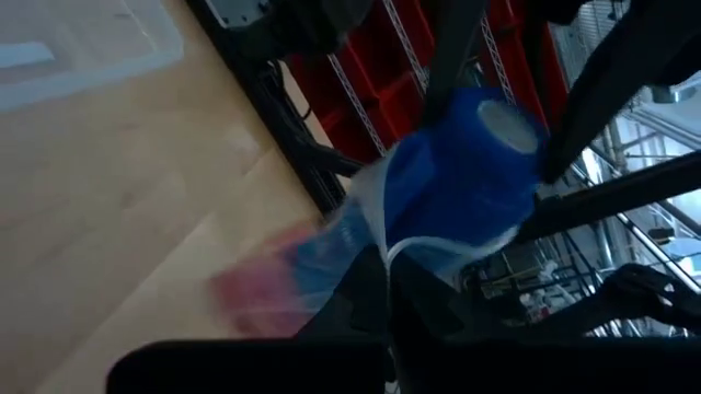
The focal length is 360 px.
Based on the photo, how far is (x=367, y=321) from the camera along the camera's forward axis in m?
0.06

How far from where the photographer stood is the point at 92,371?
185 millimetres

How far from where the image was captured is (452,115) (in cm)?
10.0

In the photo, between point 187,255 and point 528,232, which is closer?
point 187,255

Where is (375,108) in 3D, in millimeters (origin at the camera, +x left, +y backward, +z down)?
(-108, -1734, -447)

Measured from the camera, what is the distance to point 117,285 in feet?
0.70

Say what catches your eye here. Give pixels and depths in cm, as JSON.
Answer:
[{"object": "blue roll", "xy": [471, 174], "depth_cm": 10.1}]

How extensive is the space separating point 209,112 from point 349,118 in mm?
1480

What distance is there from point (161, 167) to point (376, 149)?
1.61m

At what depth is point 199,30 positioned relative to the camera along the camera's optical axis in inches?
15.62

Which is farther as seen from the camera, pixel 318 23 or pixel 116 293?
pixel 318 23

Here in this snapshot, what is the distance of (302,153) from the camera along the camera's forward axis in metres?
0.47

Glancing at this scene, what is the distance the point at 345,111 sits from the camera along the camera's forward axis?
1754 millimetres

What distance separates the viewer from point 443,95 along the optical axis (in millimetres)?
98

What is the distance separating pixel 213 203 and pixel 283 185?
0.433 feet

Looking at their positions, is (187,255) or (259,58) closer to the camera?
(187,255)

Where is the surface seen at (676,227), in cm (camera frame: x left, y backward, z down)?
(-333.5, -361.8, 27.7)

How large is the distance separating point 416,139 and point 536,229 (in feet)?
1.39
